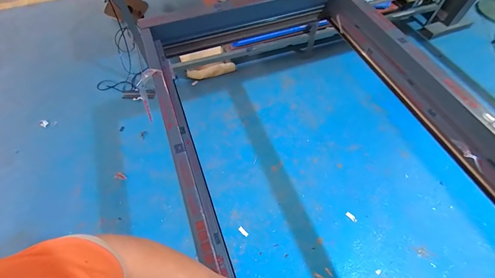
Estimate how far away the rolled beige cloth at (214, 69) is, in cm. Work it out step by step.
Endpoints: (186, 76), (235, 65)
True span: about 36.3 cm
Apparent span = sqrt((235 - 186)^2 + (76 - 65)^2) = 50 px
Focal length: about 250 px
Depth = focal length * true span / apparent span = 250 * 36.3 / 50 = 181.5 cm
